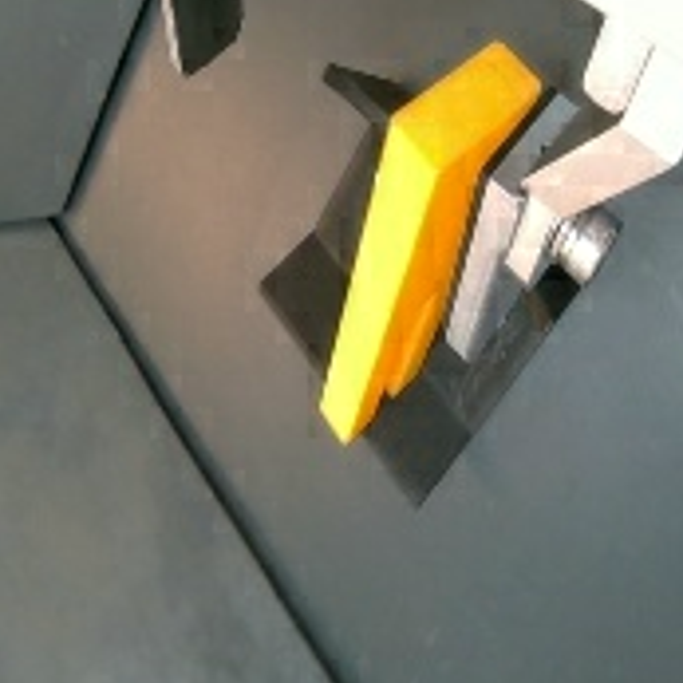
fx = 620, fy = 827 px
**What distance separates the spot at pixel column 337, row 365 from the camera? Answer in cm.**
27.4 cm

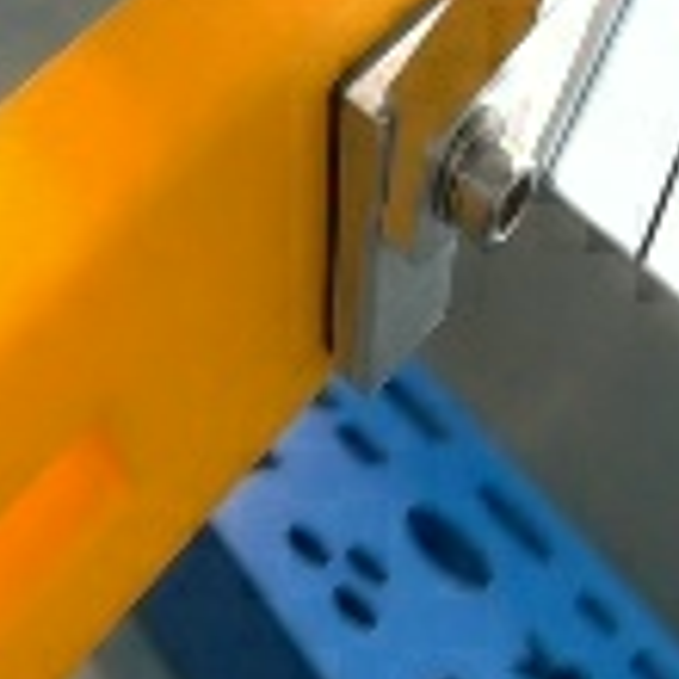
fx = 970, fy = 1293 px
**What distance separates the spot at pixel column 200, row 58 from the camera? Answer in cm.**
11.1 cm

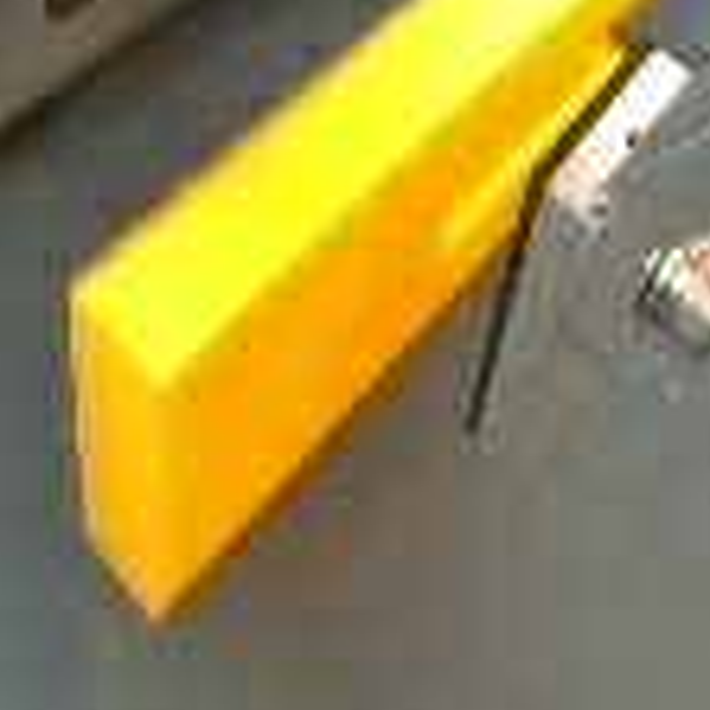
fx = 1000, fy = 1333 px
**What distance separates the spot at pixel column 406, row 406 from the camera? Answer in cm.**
21.0 cm

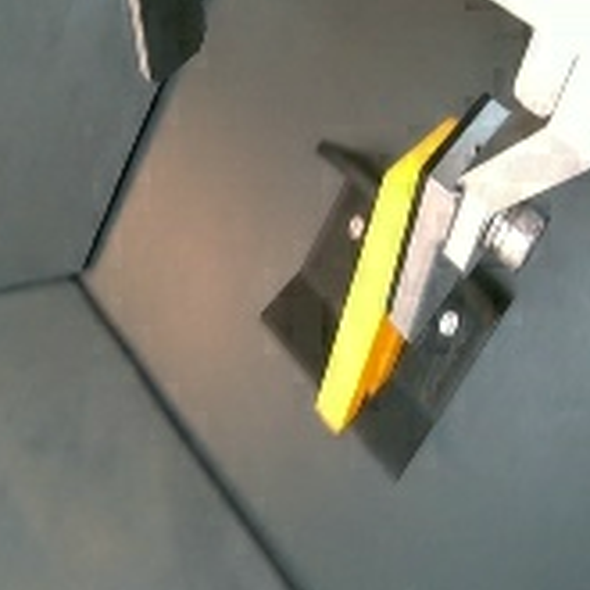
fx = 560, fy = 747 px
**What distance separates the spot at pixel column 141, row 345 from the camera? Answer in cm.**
48.0 cm

